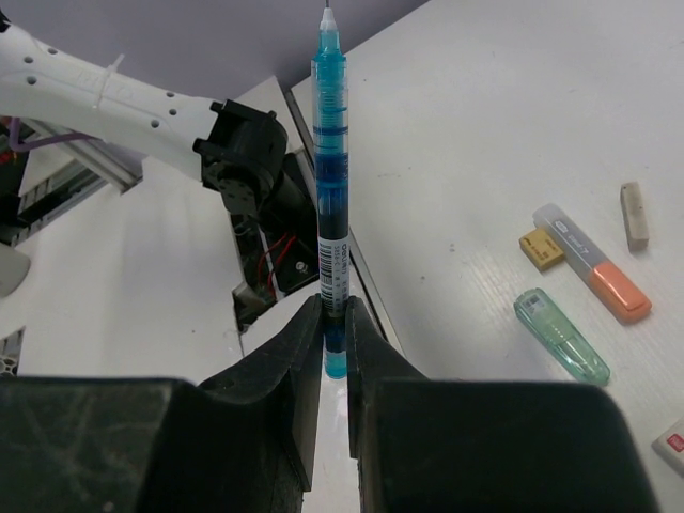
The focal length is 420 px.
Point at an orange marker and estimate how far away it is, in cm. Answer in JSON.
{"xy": [621, 296], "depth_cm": 30.7}
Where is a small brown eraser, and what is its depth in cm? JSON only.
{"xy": [540, 248], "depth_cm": 35.3}
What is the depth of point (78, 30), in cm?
54.3
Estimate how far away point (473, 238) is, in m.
0.397
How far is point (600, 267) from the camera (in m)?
0.322
